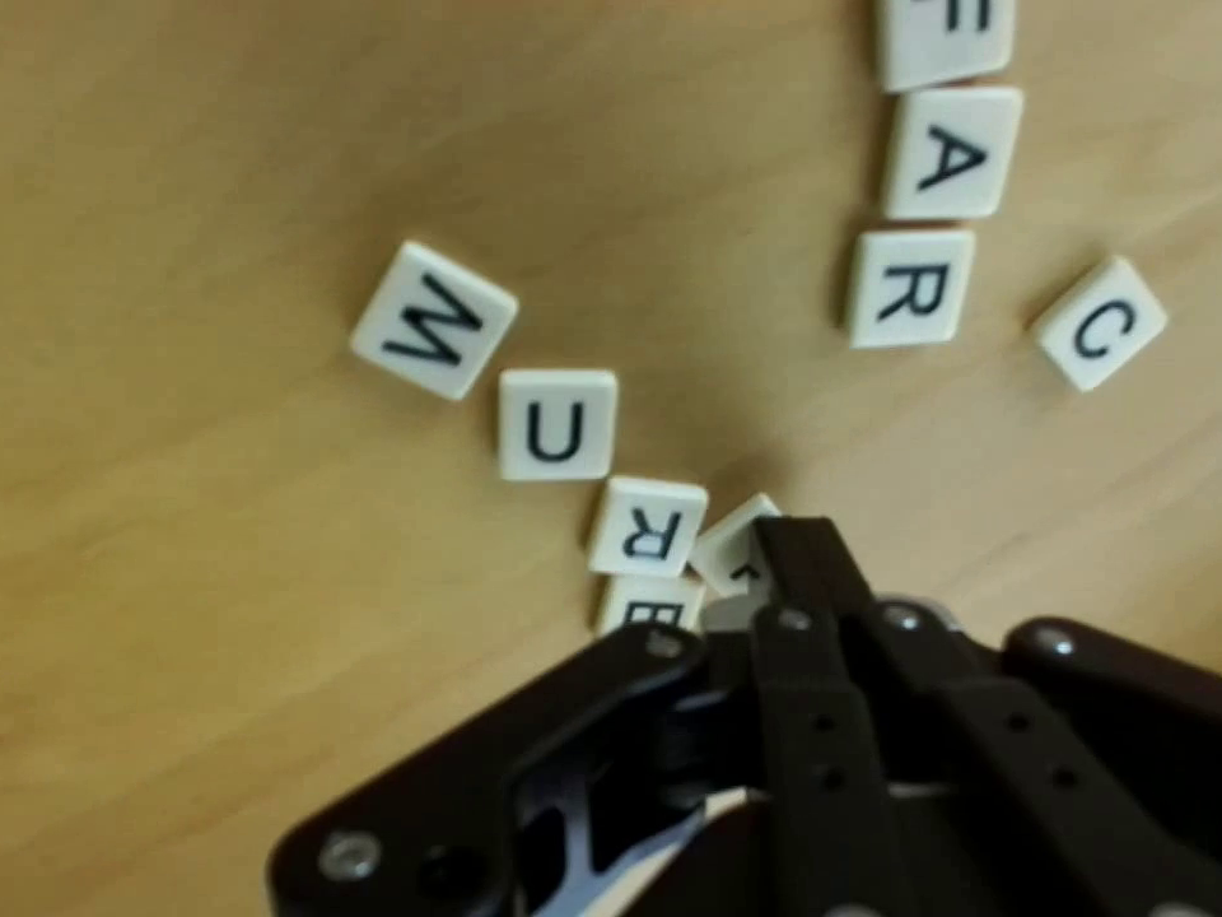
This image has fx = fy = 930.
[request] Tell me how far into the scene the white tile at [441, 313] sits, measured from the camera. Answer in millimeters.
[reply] In camera coordinates, the white tile at [441, 313] has a depth of 134 mm.
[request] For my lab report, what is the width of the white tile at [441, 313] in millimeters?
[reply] In reality, the white tile at [441, 313] is 18 mm wide.
